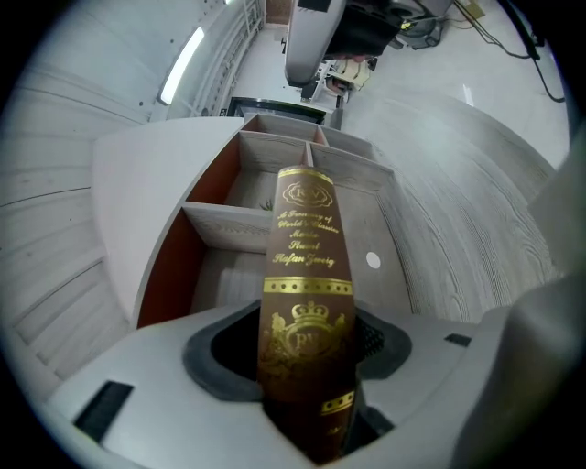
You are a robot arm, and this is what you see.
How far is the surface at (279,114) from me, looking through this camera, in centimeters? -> 286 centimeters
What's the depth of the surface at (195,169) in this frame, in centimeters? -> 59 centimeters
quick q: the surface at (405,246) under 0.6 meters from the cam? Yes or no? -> yes
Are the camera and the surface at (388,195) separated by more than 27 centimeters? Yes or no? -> yes
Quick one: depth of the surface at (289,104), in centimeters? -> 261 centimeters
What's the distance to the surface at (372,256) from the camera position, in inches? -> 14 inches
